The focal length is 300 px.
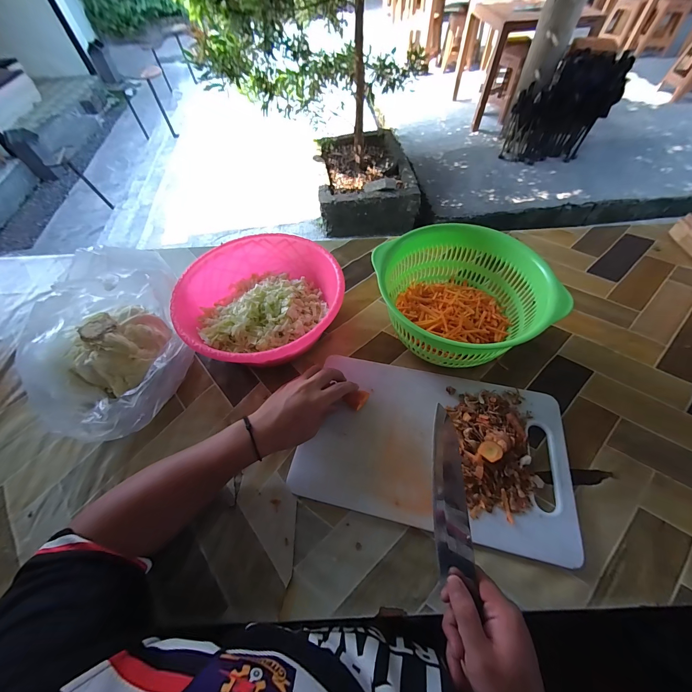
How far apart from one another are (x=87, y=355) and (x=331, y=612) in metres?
0.418

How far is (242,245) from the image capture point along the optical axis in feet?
1.657

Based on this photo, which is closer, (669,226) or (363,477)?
(363,477)

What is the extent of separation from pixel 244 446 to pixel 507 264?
0.436m

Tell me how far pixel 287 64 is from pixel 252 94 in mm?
268

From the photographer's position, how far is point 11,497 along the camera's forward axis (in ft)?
1.177

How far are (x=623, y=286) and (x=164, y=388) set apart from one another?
2.523 feet

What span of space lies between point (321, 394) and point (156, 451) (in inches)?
9.52

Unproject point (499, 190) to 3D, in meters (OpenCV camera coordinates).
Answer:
(1.164, -1.176, 2.264)

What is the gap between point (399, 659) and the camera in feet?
0.877

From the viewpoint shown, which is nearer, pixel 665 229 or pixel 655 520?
pixel 655 520

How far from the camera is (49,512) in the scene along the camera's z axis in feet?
1.148

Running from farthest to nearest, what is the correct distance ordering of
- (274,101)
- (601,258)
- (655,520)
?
(274,101) → (601,258) → (655,520)

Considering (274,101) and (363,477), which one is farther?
(274,101)

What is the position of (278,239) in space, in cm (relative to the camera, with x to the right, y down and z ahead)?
(-11.5, -18.1, 50.9)

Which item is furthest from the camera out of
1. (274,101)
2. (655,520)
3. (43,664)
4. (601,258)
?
(274,101)

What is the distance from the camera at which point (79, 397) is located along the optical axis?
1.310 feet

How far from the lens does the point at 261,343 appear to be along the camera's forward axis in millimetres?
415

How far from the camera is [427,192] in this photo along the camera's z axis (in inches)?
89.58

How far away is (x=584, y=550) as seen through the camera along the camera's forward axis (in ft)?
1.032

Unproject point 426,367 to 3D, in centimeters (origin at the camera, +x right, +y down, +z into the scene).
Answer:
(12.2, 3.3, 45.5)

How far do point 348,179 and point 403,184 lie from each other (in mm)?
407

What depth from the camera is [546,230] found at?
62.2 cm
